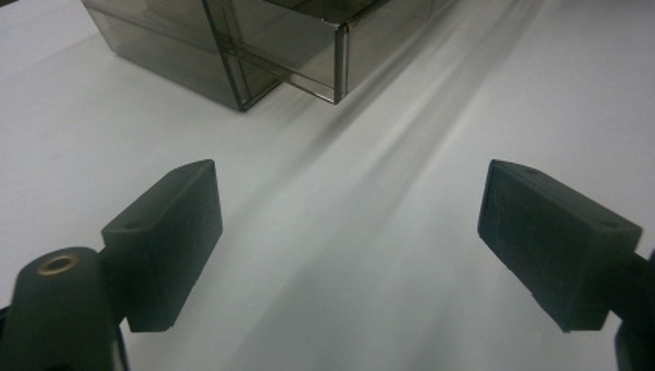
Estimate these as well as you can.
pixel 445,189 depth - 145 mm
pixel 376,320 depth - 112 mm
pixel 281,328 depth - 113 mm
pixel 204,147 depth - 172 mm
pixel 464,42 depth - 218 mm
